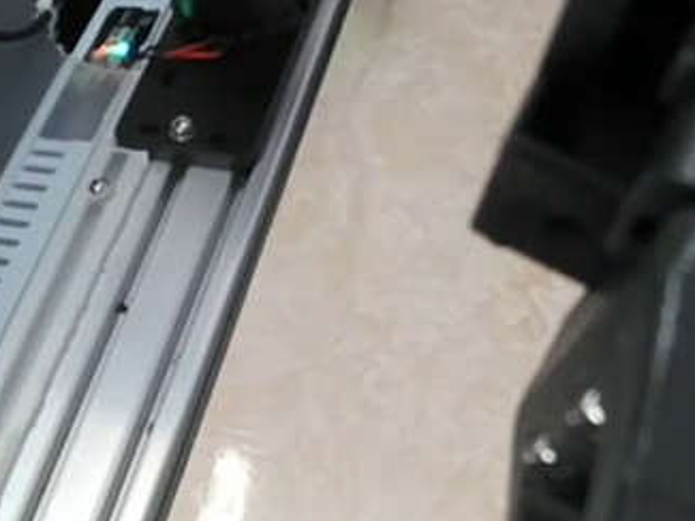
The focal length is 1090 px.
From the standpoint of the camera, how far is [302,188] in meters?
0.487

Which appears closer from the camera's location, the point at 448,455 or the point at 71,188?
the point at 448,455

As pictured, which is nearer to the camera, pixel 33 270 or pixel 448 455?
pixel 448 455

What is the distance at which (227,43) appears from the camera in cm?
52.7

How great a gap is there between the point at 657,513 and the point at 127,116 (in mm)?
451

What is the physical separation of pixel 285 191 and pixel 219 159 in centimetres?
3.4

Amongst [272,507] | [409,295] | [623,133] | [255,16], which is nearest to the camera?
[623,133]

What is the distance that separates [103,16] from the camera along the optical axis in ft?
1.889

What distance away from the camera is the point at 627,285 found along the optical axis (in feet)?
0.329

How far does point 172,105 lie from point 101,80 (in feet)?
0.176

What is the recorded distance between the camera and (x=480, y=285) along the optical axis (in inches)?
17.66

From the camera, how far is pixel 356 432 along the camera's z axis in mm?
410

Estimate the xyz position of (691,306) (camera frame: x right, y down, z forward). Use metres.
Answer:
(0.027, 0.004, 0.085)

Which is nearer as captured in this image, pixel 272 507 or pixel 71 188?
pixel 272 507

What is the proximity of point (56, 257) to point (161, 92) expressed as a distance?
0.099 m

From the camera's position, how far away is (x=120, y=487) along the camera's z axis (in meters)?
0.401

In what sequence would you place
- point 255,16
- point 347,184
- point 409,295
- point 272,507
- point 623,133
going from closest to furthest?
1. point 623,133
2. point 272,507
3. point 409,295
4. point 347,184
5. point 255,16

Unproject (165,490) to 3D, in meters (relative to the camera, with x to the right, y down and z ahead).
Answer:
(-0.068, 0.086, 0.400)

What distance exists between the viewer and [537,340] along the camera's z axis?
430 mm

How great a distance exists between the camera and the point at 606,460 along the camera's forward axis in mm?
90

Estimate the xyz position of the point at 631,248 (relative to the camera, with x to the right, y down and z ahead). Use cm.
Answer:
(2.6, -0.1, 10.0)

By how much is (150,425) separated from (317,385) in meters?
0.068

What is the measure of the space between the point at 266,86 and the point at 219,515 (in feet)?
0.696
